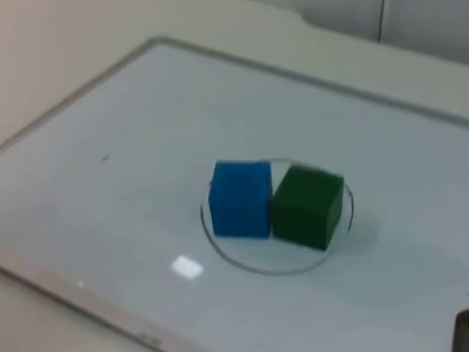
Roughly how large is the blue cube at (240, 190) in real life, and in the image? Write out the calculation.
Actual span ≈ 6.5 cm
Edges: (239, 237), (241, 162)
Span in pixels = √((241 − 239)² + (237 − 162)²) = 75 px
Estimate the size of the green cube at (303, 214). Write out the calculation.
Actual span ≈ 6.4 cm
Edges: (296, 242), (316, 170)
Span in pixels = √((316 − 296)² + (242 − 170)²) = 75 px
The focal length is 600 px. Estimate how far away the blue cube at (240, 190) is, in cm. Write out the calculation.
Depth = focal length × actual span / span in pixels = 600 × 6.5 / 75 = 52.0 cm
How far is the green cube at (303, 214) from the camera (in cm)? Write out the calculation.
Depth = focal length × actual span / span in pixels = 600 × 6.4 / 75 = 51.2 cm
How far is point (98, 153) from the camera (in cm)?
62.8
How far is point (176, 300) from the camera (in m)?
0.484
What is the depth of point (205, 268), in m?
0.506
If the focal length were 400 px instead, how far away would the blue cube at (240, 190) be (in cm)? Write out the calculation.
Depth = focal length × actual span / span in pixels = 400 × 6.5 / 75 = 34.7 cm
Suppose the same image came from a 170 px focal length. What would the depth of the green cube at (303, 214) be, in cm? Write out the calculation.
Depth = focal length × actual span / span in pixels = 170 × 6.4 / 75 = 14.5 cm
